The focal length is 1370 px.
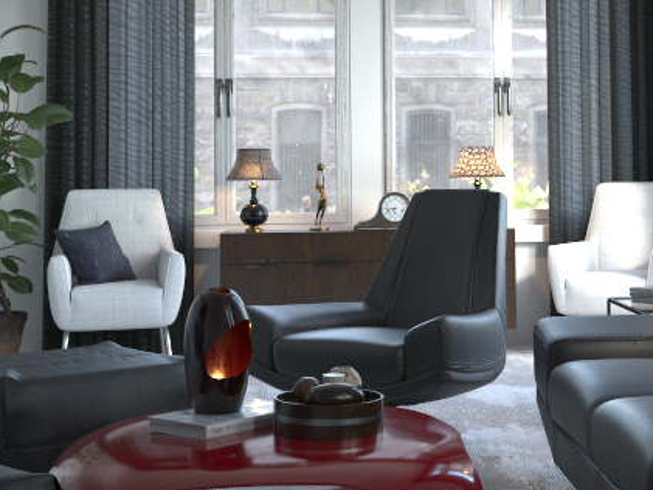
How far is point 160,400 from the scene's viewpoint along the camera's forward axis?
3.87m

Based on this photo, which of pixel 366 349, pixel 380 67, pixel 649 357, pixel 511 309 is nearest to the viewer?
pixel 649 357

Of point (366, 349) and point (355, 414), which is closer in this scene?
point (355, 414)

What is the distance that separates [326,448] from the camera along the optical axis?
2943 millimetres

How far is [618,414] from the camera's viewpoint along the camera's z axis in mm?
2970

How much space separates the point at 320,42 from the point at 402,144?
2.21 feet

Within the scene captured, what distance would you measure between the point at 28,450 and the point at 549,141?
3875 mm

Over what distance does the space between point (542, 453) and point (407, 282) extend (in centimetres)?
85

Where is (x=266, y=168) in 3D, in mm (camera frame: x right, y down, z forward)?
(-284, -367, 6613)

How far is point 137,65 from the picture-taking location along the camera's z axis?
6.88 meters

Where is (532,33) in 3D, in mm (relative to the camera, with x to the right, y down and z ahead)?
(1067, -1098, 7034)

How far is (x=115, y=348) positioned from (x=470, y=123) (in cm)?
332

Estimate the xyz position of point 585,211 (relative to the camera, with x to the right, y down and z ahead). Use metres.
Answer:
(1.31, -0.16, 6.90)

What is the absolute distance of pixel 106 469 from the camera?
2904mm

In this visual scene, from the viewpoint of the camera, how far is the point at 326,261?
6.58m

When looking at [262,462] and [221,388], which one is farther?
[221,388]

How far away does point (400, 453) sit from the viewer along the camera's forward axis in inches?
115

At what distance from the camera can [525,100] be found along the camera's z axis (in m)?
7.05

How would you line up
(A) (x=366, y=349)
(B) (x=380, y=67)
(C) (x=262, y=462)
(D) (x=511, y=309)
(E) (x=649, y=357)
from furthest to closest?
1. (B) (x=380, y=67)
2. (D) (x=511, y=309)
3. (A) (x=366, y=349)
4. (E) (x=649, y=357)
5. (C) (x=262, y=462)

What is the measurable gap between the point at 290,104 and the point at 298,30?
0.38 meters

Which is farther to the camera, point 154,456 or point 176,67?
point 176,67

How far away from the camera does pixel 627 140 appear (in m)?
6.90

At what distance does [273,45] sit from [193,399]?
160 inches
